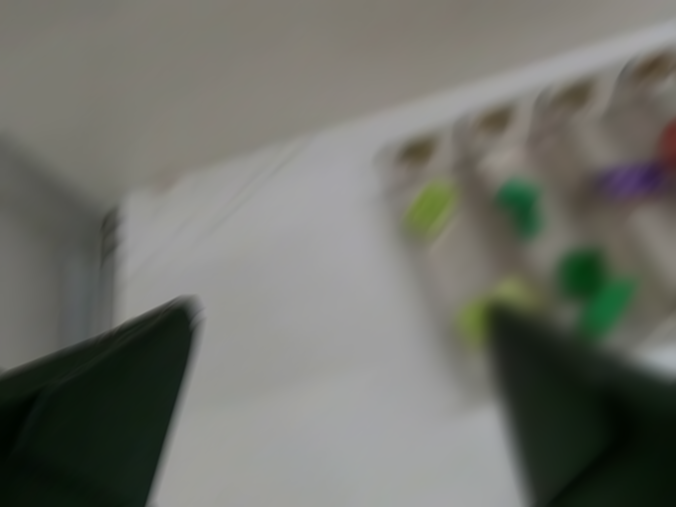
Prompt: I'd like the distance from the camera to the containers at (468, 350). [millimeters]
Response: Approx. 409 millimeters.

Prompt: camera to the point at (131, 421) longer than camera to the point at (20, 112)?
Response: No.

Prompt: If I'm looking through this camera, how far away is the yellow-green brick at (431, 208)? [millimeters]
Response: Approx. 459 millimeters.

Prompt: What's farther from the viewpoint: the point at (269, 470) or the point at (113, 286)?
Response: The point at (113, 286).

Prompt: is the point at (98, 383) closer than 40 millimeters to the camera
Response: No.

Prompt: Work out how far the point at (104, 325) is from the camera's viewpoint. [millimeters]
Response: Approx. 521 millimeters.

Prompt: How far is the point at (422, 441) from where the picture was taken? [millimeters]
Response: Approx. 385 millimeters.

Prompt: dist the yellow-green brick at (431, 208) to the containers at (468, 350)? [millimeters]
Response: Approx. 135 millimeters.

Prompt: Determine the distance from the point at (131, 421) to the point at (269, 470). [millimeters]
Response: Approx. 327 millimeters.

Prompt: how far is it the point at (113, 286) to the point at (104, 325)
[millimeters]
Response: Approx. 44 millimeters.

